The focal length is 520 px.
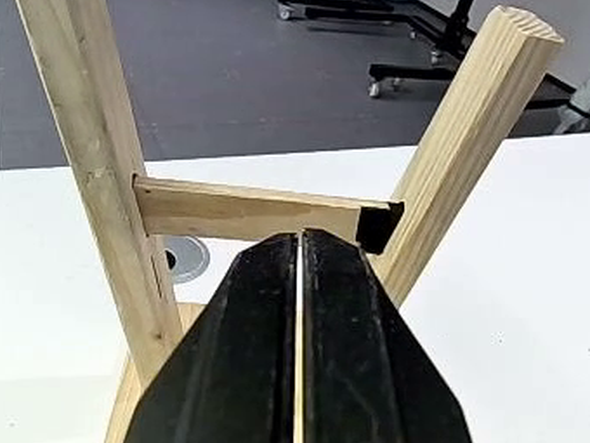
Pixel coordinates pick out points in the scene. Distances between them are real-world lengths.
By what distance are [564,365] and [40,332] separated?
359 mm

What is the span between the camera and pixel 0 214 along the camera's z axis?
40.9cm

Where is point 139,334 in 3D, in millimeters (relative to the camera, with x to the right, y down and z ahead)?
(-65, 47, 224)

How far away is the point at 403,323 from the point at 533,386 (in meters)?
0.343

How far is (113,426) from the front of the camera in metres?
0.291

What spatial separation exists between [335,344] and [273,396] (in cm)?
1.0

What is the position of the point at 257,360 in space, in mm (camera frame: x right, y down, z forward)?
(-5, 17, 67)

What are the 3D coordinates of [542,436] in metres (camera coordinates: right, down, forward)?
(0.157, 0.136, 0.335)

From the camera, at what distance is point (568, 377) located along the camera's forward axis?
37.4cm

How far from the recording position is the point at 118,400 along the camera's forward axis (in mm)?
305

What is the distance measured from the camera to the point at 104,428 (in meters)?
0.296

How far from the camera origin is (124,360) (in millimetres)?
329

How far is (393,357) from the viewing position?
0.067 meters

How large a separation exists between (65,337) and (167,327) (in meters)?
0.139

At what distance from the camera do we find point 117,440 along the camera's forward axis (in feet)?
0.935

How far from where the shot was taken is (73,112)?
0.482ft
